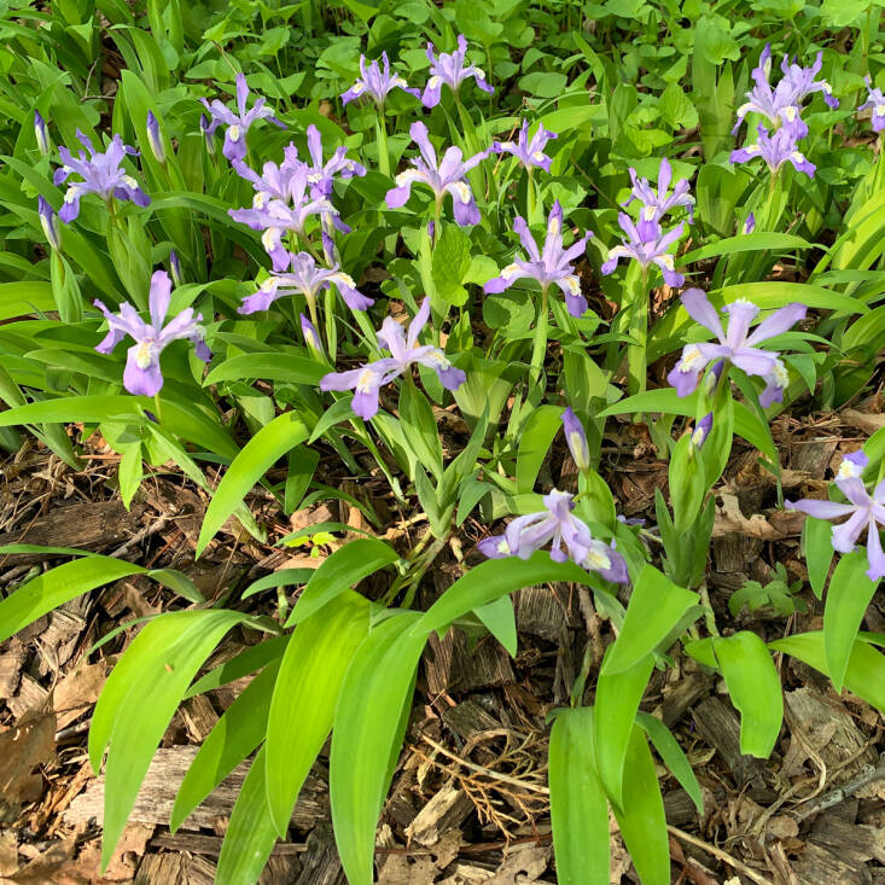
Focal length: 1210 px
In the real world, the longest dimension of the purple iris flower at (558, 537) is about 5.4 centimetres.
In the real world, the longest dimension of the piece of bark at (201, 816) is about 11.2 centimetres.
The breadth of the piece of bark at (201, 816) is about 3.7 centimetres.
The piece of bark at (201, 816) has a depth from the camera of 54.6 centimetres.
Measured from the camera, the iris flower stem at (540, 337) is 58.9 centimetres away.
